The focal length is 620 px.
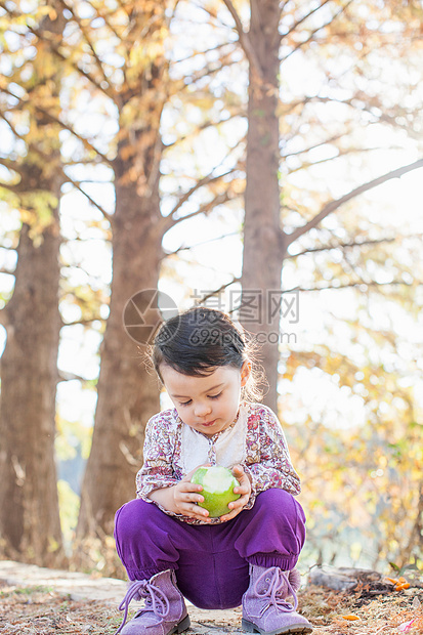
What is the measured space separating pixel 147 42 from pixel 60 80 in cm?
257

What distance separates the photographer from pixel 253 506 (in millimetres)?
2254

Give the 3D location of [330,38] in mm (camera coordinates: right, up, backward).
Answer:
(1060, 2491, -5570)

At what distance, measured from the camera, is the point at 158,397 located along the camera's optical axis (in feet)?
21.7

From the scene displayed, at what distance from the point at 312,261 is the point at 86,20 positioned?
11.5 feet

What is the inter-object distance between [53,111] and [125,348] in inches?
112

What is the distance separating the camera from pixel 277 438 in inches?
95.2

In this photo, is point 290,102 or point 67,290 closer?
point 290,102

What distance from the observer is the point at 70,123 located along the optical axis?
7.69 m

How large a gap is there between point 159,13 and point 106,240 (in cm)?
370

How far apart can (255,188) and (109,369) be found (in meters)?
2.81

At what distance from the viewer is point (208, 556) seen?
2.30 meters

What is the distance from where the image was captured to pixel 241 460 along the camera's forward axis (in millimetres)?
2375

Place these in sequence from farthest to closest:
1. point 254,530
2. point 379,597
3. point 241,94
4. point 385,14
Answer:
point 241,94 → point 385,14 → point 379,597 → point 254,530

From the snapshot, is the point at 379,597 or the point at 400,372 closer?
the point at 379,597

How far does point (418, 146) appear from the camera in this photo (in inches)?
191

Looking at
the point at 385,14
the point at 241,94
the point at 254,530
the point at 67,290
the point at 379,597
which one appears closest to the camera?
the point at 254,530

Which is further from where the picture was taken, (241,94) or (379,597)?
(241,94)

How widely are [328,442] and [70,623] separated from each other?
6.42m

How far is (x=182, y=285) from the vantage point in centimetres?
865

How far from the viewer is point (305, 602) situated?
109 inches

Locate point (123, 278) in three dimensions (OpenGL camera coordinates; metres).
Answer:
(-0.94, 0.42, -6.69)

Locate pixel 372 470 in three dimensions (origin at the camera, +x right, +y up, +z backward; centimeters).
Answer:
(153, -145, -593)
